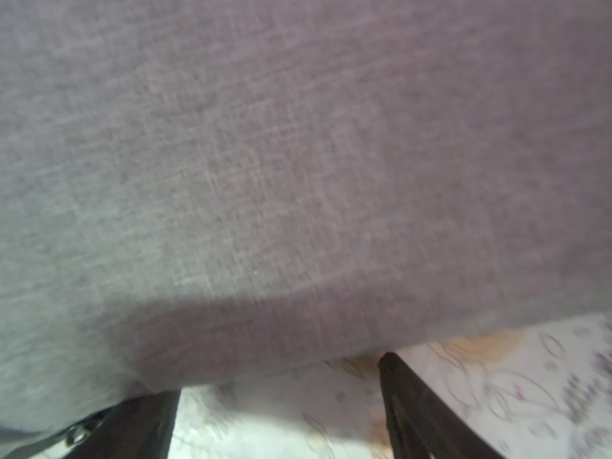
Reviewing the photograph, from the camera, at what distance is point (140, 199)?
0.064m

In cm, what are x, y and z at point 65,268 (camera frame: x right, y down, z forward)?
(-6.5, 1.0, 6.3)

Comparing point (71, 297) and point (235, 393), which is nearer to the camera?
point (71, 297)

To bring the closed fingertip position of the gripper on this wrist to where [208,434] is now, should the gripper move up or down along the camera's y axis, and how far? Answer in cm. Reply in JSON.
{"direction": "down", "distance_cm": 2.8}

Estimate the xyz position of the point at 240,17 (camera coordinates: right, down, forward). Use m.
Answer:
(-0.018, -0.054, 0.068)

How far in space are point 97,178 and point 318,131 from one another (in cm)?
6.0

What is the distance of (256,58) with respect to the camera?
0.068 meters

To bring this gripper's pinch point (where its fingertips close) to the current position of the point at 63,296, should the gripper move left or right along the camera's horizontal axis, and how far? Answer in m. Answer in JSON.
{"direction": "left", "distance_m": 0.056}

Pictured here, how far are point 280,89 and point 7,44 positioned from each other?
7.2 centimetres

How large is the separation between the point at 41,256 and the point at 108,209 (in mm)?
21

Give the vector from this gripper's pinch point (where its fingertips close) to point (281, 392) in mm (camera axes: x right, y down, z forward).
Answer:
(-1, 11, 8)

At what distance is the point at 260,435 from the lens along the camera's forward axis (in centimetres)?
10.3

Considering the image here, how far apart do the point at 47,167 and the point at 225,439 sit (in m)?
0.109

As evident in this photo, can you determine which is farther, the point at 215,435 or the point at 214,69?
the point at 215,435

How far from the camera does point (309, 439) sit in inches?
4.06

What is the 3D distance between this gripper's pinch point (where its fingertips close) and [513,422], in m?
0.089

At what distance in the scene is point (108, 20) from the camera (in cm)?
6.3

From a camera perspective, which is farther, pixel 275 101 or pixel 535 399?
pixel 535 399

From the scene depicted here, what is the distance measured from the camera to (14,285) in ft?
0.200

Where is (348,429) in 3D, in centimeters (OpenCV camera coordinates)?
(1.6, 7.3, 10.4)

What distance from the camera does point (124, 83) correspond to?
63 mm

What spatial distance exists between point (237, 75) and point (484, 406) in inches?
5.42

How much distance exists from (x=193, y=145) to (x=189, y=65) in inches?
0.78

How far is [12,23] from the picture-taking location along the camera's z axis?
5.9 cm

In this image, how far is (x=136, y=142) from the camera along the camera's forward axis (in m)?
0.063
